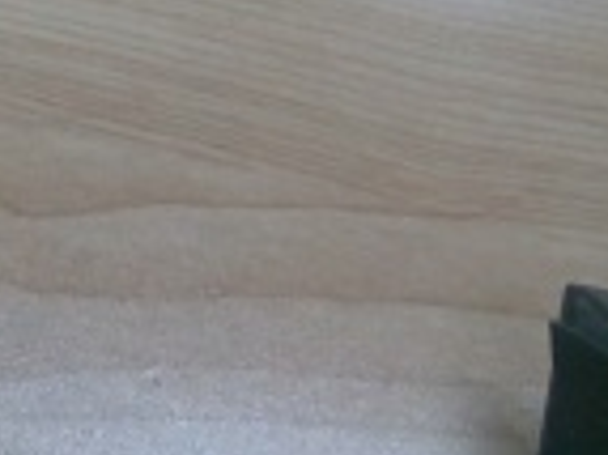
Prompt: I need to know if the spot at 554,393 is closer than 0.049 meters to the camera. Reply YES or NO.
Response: NO

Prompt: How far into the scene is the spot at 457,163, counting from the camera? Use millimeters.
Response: Depth: 134 millimeters.

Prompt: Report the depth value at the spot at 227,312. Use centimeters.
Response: 11.6 centimeters or so.

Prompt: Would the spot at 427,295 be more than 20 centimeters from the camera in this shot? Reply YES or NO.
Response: NO

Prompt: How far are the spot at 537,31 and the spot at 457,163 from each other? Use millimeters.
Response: Straight line: 30 millimeters.

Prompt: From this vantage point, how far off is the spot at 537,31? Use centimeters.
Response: The camera is 15.0 centimeters from the spot at 537,31.

